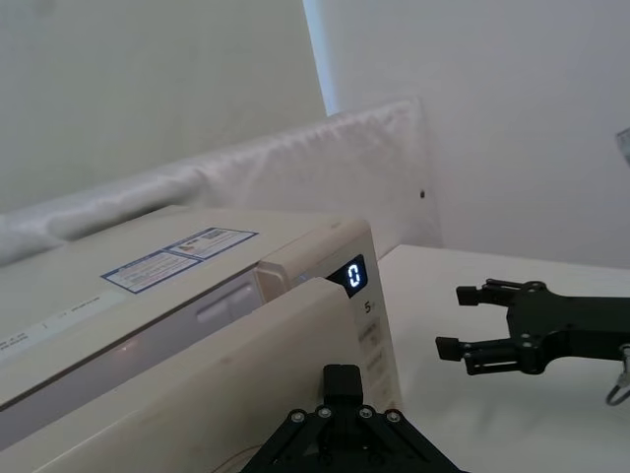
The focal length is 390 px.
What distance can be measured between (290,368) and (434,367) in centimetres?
35.8

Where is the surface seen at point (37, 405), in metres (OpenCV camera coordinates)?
(-0.109, 0.066, 0.150)

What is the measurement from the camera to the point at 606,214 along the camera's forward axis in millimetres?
714

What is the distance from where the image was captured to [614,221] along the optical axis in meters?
0.711

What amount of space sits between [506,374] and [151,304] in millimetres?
397

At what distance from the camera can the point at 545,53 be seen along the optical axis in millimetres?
670

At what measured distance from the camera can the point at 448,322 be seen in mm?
548

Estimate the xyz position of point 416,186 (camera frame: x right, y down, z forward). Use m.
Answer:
(0.218, -0.111, 0.869)

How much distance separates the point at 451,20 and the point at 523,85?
18.1cm

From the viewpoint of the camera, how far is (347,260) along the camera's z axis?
25.2cm

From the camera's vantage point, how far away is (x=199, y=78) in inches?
24.81

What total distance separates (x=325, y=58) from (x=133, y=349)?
32.76 inches

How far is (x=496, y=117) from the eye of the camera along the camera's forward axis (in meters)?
0.751

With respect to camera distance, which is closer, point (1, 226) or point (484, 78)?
point (1, 226)

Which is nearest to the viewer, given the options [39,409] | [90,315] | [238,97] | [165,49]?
[39,409]

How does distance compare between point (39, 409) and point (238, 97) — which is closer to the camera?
point (39, 409)

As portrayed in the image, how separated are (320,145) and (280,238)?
41.8 centimetres

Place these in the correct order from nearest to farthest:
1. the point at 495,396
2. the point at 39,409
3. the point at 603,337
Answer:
the point at 39,409 < the point at 603,337 < the point at 495,396

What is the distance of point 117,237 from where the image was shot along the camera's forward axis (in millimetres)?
358

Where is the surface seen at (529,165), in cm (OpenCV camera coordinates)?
(40.9, -13.9, 75.4)

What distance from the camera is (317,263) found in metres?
0.233

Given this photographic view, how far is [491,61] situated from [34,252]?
76.7 centimetres
